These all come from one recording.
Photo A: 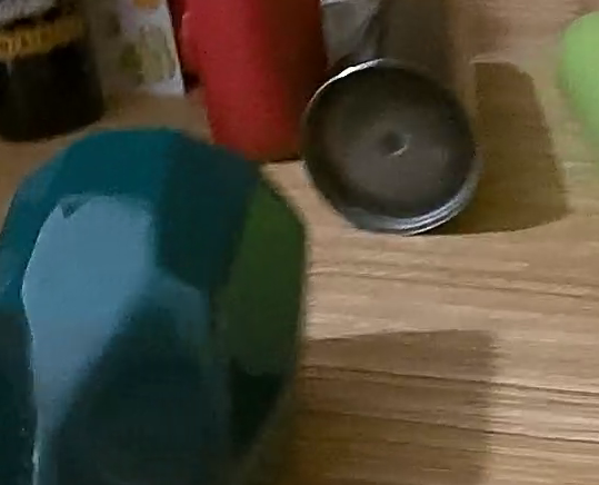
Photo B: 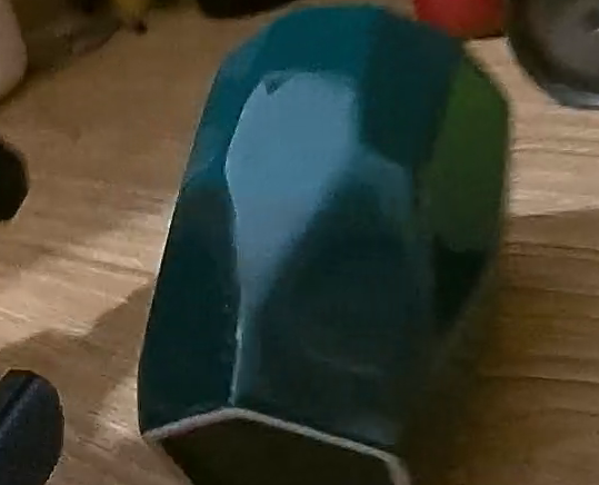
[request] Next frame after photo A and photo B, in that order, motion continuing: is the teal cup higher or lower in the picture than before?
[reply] higher
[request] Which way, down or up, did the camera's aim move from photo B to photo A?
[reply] up
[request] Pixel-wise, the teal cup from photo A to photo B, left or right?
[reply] right
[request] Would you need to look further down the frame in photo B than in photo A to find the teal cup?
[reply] no
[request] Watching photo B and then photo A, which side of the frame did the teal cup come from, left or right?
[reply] right
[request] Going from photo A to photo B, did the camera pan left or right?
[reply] left
